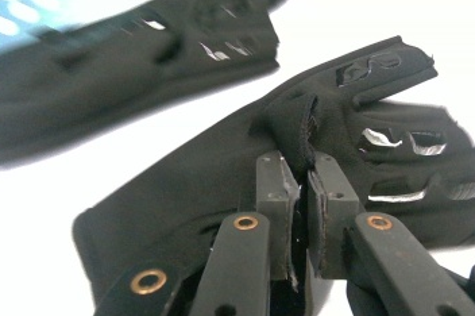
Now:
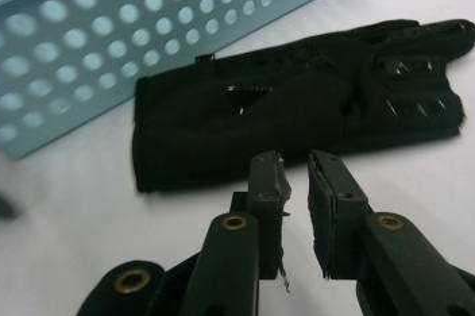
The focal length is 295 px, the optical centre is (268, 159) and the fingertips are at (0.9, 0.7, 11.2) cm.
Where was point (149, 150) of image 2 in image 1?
out of view
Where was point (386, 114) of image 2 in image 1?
[201, 56]
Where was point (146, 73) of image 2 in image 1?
out of view
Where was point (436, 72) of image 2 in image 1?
[256, 9]
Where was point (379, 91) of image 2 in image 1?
[197, 36]
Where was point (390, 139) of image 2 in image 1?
[210, 81]
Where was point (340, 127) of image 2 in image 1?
[156, 76]
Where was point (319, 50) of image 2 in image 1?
[152, 8]
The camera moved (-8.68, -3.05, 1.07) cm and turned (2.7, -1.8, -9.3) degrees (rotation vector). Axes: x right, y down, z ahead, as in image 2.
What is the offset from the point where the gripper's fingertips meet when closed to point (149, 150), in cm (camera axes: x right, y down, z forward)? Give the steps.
Same point in image 1: out of view, so can't triangulate
Depth ≈ 15.2 cm
Right of the camera = (x - centre x) * depth / focal length = (149 - 268) * 15.2 / 295 = -6.1 cm
Down from the camera = (y - centre y) * depth / focal length = (150 - 159) * 15.2 / 295 = -0.5 cm
Offset = (right, down, depth) - fingertips = (-6.1, -0.5, 15.2) - (0.9, 0.7, 11.2) = (-7.0, -1.2, 4.0) cm
Would the fingertips close on that exact spot? no
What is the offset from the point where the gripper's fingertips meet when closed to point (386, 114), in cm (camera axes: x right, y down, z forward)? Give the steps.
Same point in image 1: (201, 56)
Lens distortion: small
Corrected for the turn = (201, 56) rotated by (-2.7, 1.8, 9.3) degrees = (228, 63)
Shift in x = 228 - 386 = -158 px
Pixels from centre = 228 - 268 = -40 px
Depth = (focal length * move right - pixels from centre * move ahead) / shift = (295 * (-8.68) - (-40) * 1.07) / (-158) = (-2560.6 - (-42.8)) / (-158) = -2517.8 / (-158) = 15.9 cm
Right of the camera = (x - centre x) * depth / focal length = (386 - 268) * 15.9 / 295 = 6.4 cm
Down from the camera = (y - centre y) * depth / focal length = (114 - 159) * 15.9 / 295 = -2.4 cm
Offset = (right, down, depth) - fingertips = (6.4, -2.4, 15.9) - (0.9, 0.7, 11.2) = (5.5, -3.1, 4.7) cm
Would the fingertips close on that exact spot? no
